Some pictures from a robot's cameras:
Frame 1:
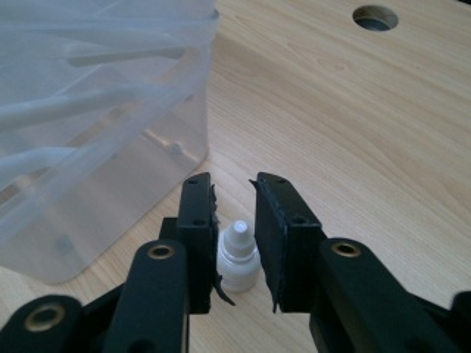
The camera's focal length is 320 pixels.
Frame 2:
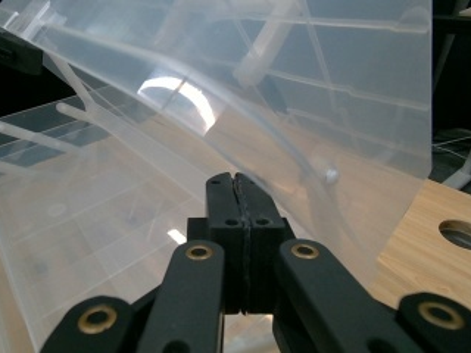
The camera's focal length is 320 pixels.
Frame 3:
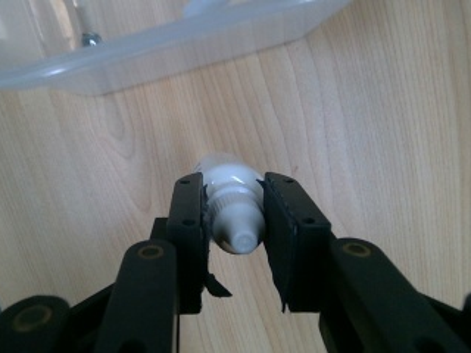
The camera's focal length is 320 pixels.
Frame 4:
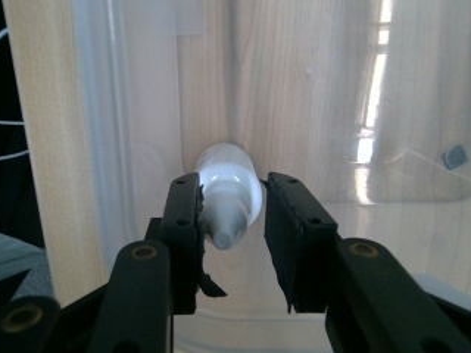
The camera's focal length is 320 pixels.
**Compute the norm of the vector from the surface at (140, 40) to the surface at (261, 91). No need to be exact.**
7 cm

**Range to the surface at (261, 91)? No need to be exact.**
17 cm

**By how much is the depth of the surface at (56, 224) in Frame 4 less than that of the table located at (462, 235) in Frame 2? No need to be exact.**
22 cm

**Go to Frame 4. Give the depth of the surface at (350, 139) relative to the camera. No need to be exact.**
18 cm

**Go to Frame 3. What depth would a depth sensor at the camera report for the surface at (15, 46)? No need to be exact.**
18 cm

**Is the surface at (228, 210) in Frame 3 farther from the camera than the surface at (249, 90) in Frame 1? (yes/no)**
no

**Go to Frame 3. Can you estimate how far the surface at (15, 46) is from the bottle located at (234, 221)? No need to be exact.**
18 cm

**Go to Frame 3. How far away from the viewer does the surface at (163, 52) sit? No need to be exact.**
19 cm

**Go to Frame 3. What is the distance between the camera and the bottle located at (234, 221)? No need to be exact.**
9 cm

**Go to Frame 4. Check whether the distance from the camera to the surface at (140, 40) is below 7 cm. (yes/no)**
no

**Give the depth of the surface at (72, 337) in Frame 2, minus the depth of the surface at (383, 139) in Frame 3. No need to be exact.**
-17 cm

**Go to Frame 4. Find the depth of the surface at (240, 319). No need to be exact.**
21 cm

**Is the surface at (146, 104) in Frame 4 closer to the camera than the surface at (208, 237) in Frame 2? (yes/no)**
no

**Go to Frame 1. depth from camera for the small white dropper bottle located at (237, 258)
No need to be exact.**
17 cm

